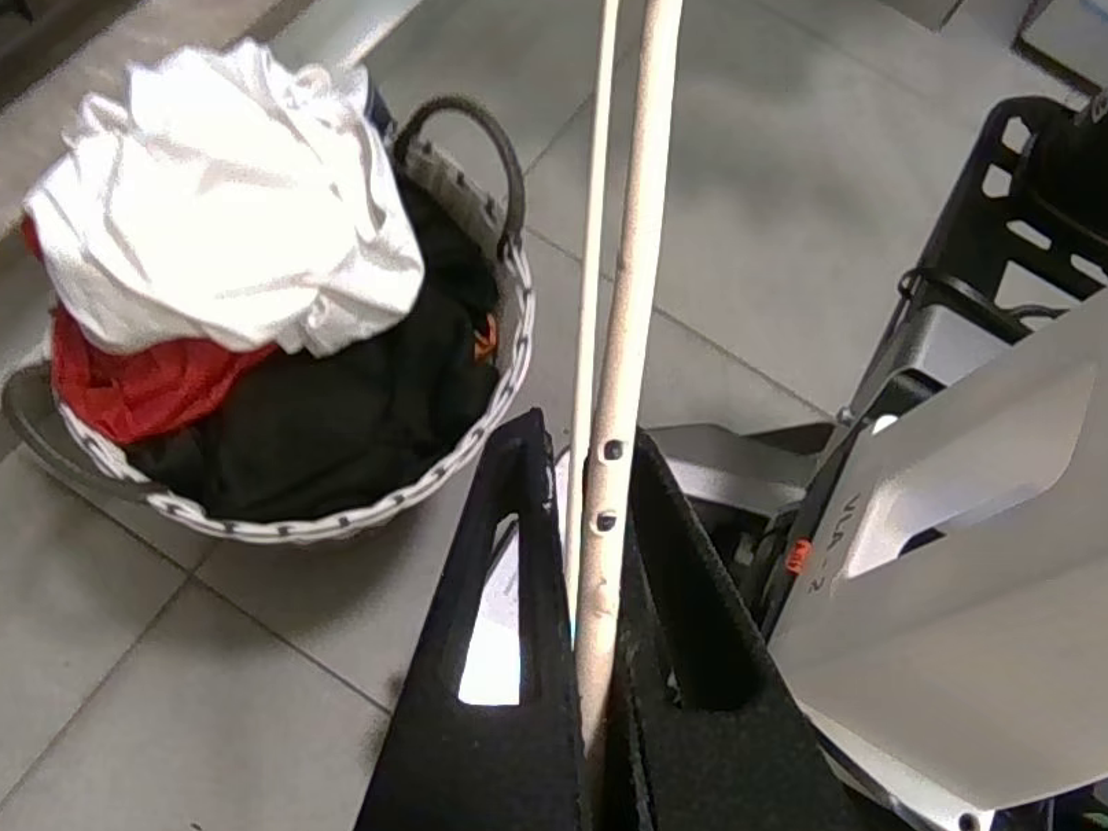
If this photo were printed mirror-reversed across a two-page spread, which page would the dark garment seen at [330, 429] be on, right or left?
A. left
B. right
B

Which side, right or left, should the arm veer to deliberately nudge the dark garment seen at [330, 429]?
A. left
B. right
A

